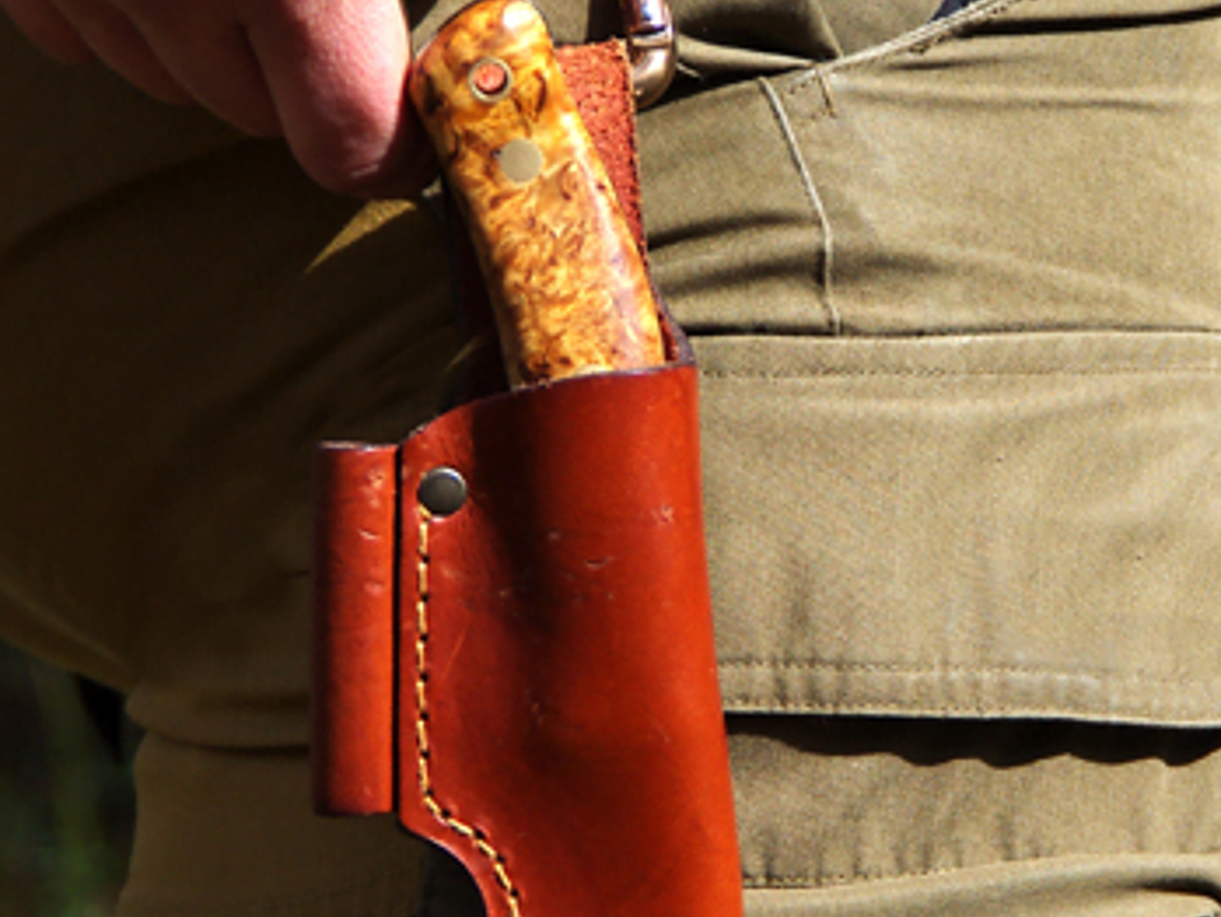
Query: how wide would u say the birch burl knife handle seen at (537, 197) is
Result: 2.9 cm or so.
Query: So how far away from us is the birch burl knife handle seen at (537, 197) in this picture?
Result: About 62.5 cm.
